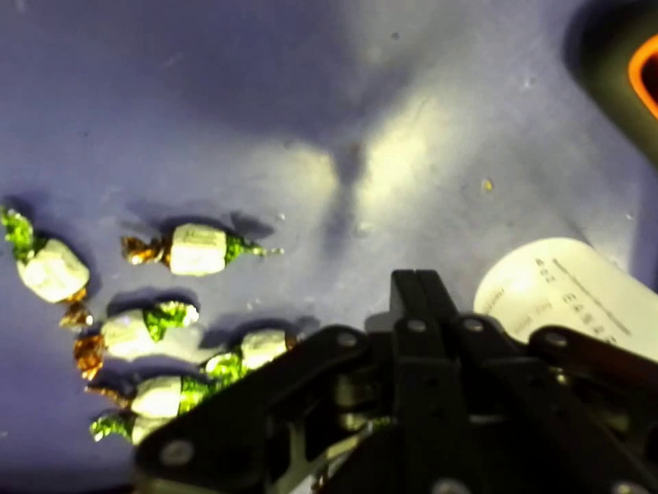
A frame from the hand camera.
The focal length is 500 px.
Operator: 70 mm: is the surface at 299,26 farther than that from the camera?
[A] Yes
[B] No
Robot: A
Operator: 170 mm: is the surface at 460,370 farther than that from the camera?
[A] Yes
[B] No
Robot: B
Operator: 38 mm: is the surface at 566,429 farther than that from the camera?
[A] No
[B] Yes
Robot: B
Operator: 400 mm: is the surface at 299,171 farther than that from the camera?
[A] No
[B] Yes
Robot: A
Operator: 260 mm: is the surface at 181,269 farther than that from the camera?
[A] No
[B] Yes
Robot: A
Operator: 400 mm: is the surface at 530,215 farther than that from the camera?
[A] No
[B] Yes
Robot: A
